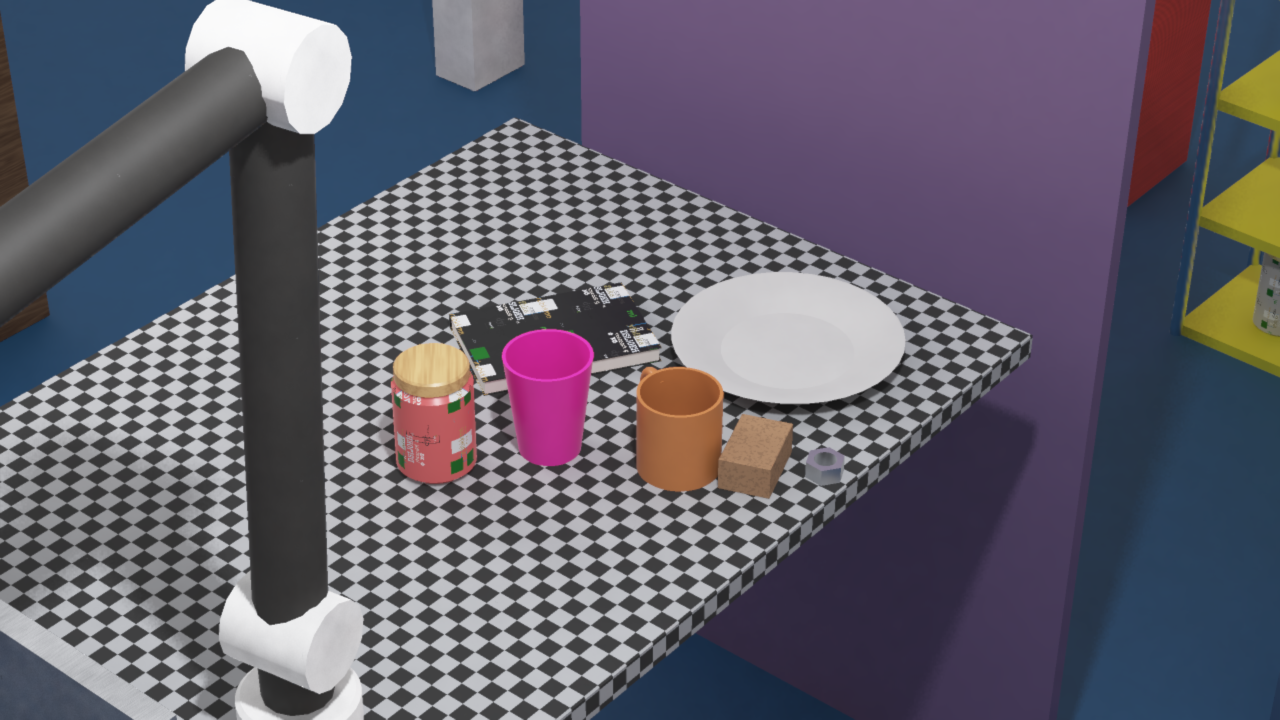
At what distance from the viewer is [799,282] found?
7.945 feet

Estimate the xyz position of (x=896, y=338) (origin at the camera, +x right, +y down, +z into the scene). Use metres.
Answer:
(0.247, -0.021, 2.338)

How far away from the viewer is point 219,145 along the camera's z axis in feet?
5.155

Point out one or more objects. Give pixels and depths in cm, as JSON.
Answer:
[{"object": "plate", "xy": [789, 337], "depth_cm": 236.6}, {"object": "box", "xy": [755, 456], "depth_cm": 215.9}]

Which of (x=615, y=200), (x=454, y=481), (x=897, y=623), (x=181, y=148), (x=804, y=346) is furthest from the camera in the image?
(x=897, y=623)

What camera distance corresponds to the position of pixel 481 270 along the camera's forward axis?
2.471m

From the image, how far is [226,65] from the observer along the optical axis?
1580mm

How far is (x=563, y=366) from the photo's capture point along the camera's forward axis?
2.211 meters

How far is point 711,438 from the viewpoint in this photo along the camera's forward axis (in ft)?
7.064

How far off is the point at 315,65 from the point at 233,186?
0.114 meters

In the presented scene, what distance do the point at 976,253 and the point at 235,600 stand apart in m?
1.009

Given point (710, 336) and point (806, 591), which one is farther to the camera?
point (806, 591)

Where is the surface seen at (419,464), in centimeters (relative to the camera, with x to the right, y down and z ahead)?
(-19.7, 9.3, 216.2)

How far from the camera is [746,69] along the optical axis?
8.683ft

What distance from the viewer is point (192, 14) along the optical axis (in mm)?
4604

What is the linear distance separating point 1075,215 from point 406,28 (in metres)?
2.341

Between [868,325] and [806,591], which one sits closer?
[868,325]

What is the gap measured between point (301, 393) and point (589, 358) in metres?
0.481
